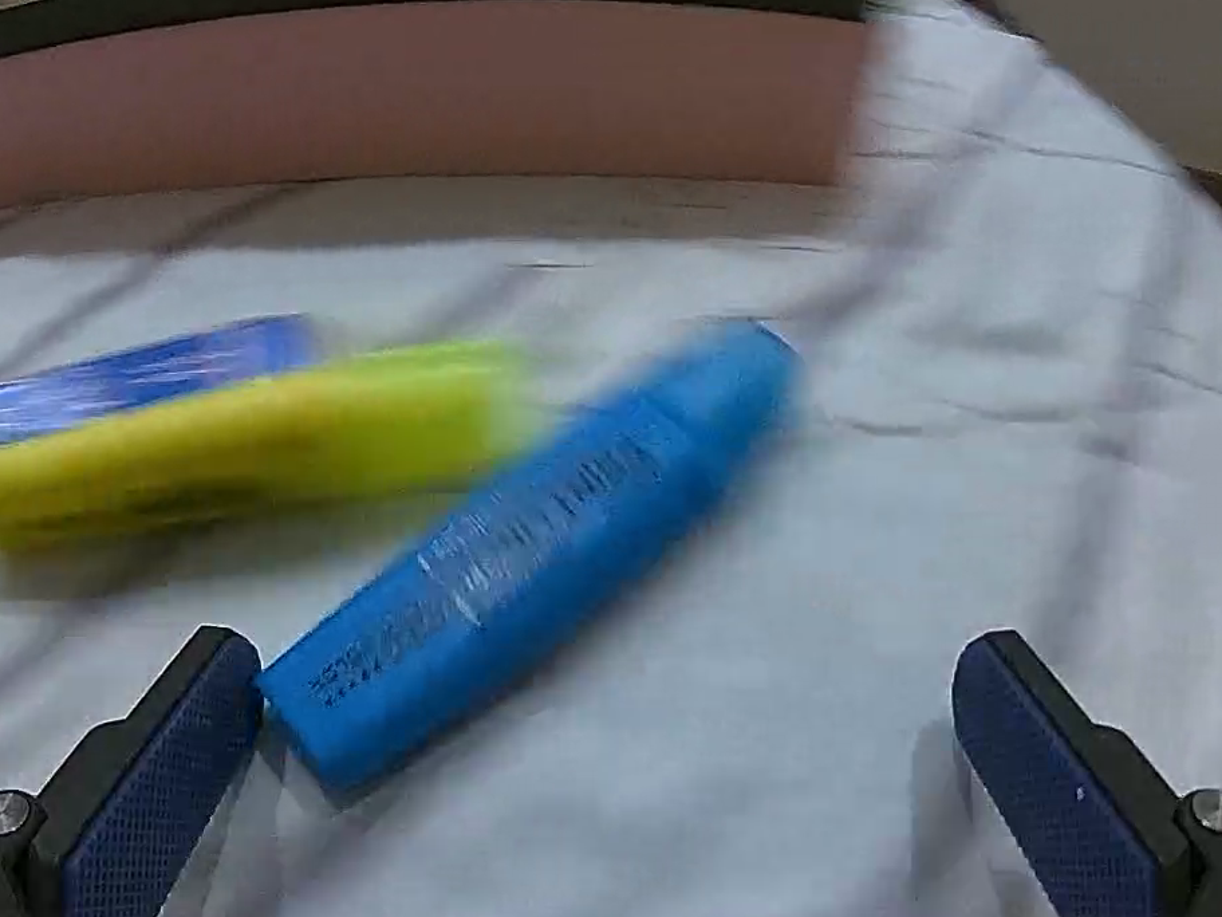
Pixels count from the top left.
1. If the yellow marker at (245,452) were stacked directly on top of the blue marker at (539,543), which way would the yellow marker at (245,452) have to shift sideways in the image: right or left?
Right.
2. Someone faces the lens and wants the yellow marker at (245,452). Starting from the blue marker at (539,543), which way should they reach, their left or right?
Right.
